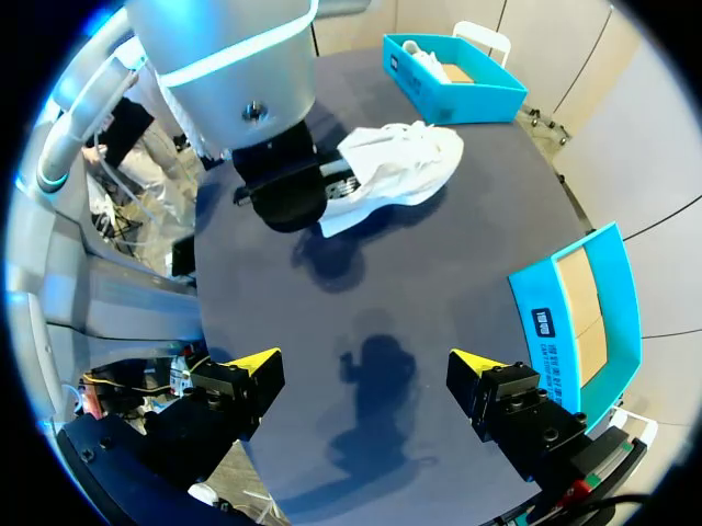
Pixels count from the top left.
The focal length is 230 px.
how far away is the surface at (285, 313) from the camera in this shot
0.406 m.
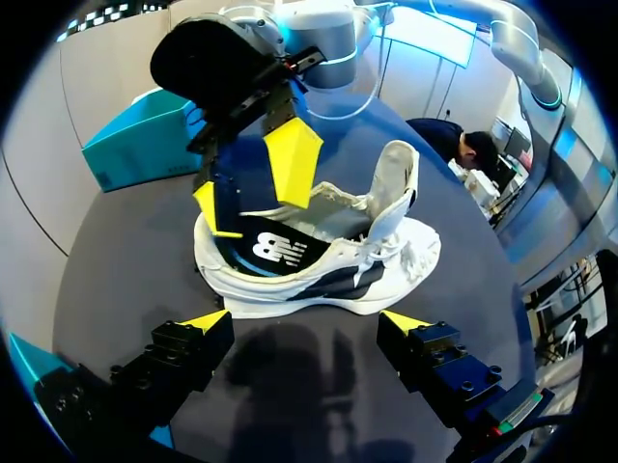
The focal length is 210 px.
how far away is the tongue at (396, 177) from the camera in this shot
0.146 m.
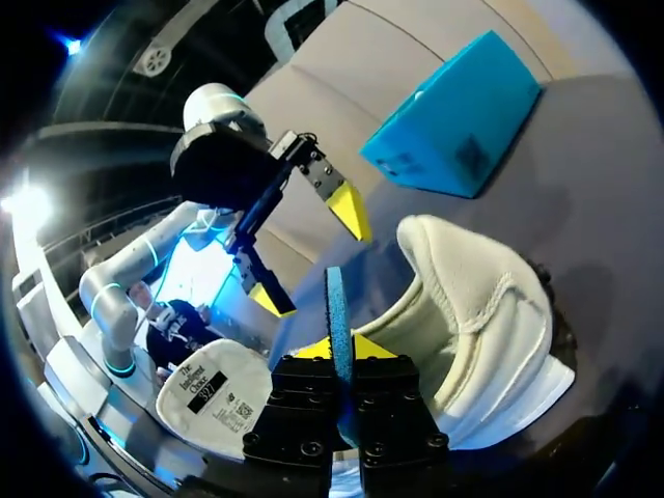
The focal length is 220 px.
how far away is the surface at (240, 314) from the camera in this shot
2.098 m.
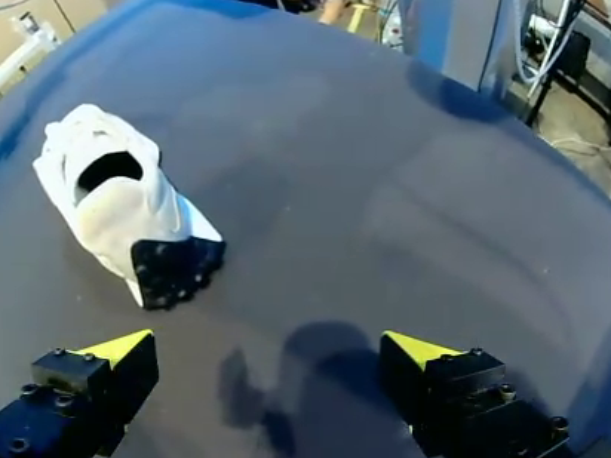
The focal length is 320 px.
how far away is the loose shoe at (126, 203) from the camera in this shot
0.166 m.
